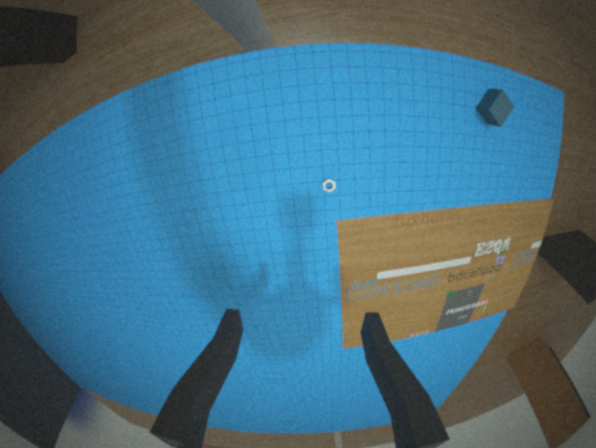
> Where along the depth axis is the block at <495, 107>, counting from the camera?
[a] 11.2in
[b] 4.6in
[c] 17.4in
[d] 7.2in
[d] 7.2in
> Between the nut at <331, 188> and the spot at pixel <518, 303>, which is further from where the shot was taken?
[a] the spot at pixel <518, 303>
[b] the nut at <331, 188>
[a] the spot at pixel <518, 303>
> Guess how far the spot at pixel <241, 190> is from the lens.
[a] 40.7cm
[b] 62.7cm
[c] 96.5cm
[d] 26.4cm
[d] 26.4cm
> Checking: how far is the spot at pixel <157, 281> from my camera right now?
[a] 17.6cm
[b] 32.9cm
[b] 32.9cm
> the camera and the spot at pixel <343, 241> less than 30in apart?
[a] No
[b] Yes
[b] Yes
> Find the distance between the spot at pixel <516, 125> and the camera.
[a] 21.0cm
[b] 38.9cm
[a] 21.0cm
